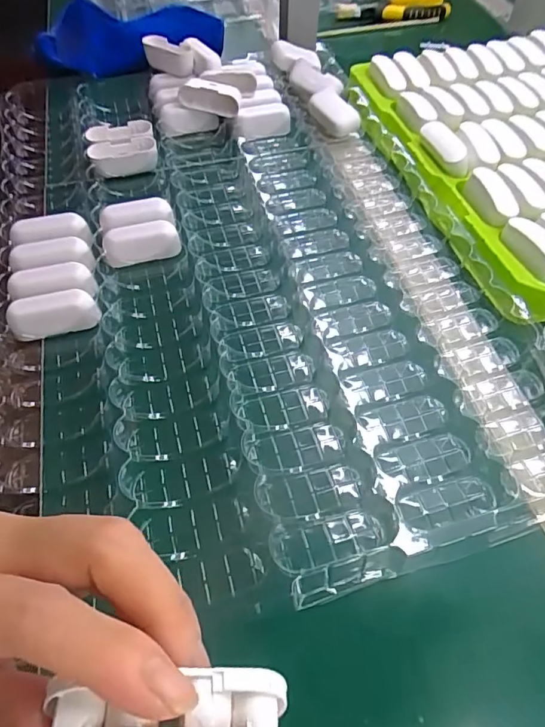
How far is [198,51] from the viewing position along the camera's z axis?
1.712 ft

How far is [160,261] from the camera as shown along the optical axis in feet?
1.349

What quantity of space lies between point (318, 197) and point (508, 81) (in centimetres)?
27.6

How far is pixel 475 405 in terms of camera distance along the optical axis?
33.0 cm

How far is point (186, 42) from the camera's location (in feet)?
1.704

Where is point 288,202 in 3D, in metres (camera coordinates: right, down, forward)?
(0.016, -0.158, 0.458)

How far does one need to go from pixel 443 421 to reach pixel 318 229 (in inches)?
8.37

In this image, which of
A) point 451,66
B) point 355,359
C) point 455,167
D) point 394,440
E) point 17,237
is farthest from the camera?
point 451,66

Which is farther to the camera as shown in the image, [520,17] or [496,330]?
[520,17]

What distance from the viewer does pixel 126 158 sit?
458 millimetres

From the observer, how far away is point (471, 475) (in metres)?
0.304

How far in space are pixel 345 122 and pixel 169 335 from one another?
0.321m

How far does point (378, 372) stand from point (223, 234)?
194mm

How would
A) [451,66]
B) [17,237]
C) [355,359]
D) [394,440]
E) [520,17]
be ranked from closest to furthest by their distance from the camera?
[394,440] → [355,359] → [17,237] → [451,66] → [520,17]

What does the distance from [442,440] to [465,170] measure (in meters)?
0.277

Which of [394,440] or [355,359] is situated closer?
[394,440]

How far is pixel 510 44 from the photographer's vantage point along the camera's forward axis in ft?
1.887

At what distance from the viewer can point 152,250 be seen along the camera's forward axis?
404mm

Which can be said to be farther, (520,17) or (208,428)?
(520,17)

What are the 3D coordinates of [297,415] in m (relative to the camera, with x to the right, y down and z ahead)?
(0.018, 0.037, 0.331)

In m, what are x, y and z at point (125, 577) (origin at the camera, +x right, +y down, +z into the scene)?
(-0.042, 0.061, 0.134)

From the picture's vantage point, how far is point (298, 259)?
0.413m

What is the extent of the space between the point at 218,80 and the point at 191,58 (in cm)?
6.5
